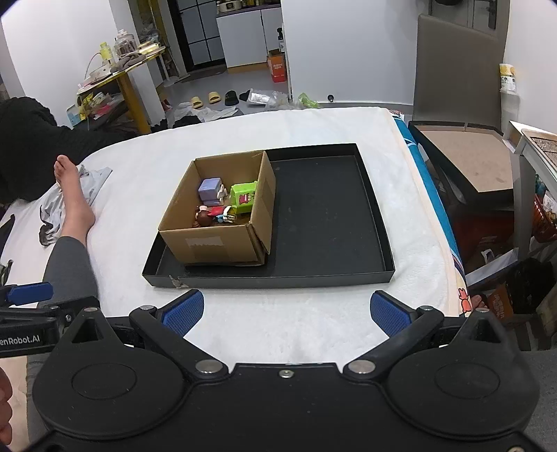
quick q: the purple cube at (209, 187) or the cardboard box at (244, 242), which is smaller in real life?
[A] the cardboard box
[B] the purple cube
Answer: B
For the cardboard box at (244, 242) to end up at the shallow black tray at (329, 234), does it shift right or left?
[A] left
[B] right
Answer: B
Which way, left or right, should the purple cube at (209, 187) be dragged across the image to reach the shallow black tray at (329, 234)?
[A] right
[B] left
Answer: A
